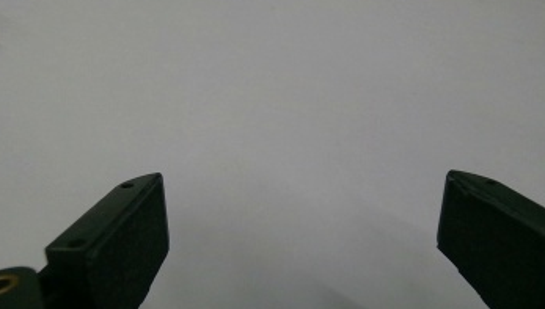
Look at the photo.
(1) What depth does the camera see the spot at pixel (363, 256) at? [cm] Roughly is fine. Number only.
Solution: 13
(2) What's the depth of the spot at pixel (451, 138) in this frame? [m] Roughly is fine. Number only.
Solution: 0.18
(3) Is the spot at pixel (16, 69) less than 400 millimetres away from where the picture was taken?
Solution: Yes
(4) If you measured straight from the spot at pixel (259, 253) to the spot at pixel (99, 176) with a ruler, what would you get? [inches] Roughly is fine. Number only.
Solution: 3
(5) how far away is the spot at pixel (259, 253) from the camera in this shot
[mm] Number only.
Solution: 131
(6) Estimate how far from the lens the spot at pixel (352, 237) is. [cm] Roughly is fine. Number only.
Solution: 14
